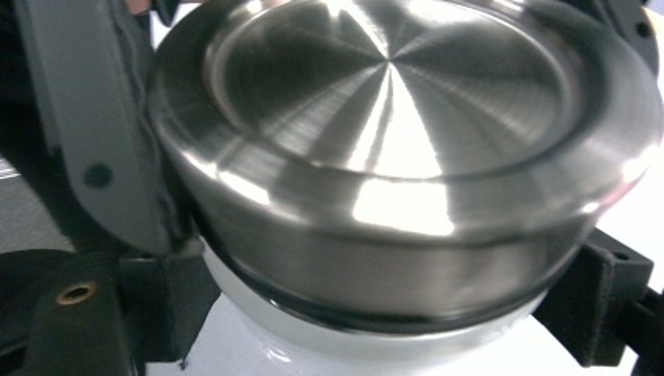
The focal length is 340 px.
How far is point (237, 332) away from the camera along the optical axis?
169mm

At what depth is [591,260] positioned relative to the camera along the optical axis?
71 millimetres

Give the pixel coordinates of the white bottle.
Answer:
(376, 347)

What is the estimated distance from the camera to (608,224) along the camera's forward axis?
0.680 feet

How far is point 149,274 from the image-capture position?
2.37 inches

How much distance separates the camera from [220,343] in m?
0.17
